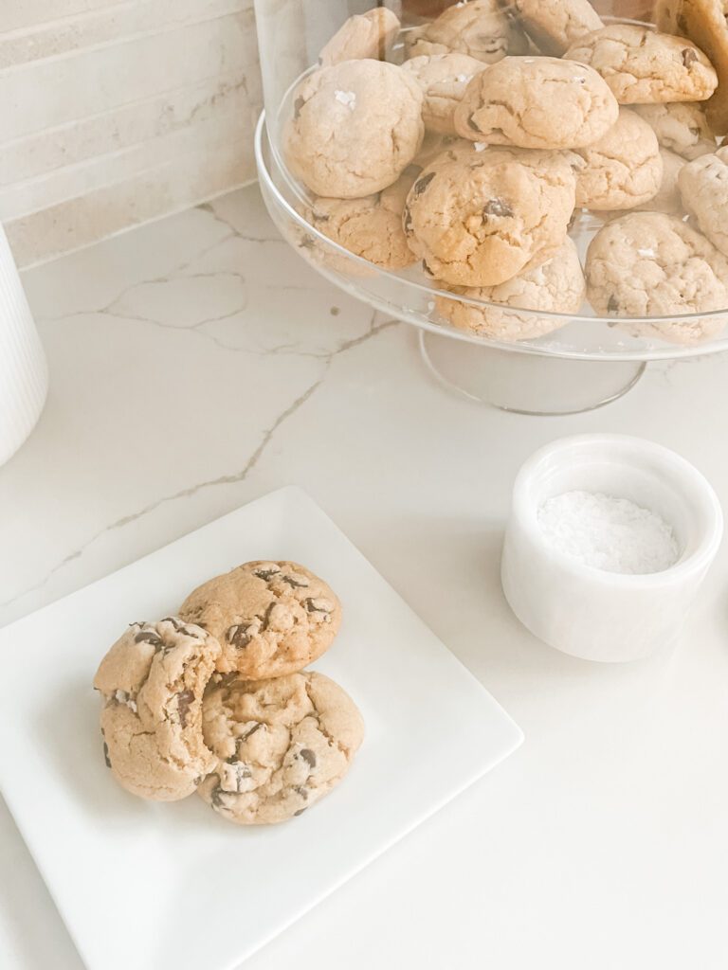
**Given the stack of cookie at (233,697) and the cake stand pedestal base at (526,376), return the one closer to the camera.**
the stack of cookie

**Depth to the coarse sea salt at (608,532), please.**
roughly 60.4 centimetres

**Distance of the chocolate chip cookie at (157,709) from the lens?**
roughly 54.1 centimetres

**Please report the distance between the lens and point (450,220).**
roughly 55.5 centimetres

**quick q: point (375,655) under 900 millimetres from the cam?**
yes

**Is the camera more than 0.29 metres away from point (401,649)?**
yes

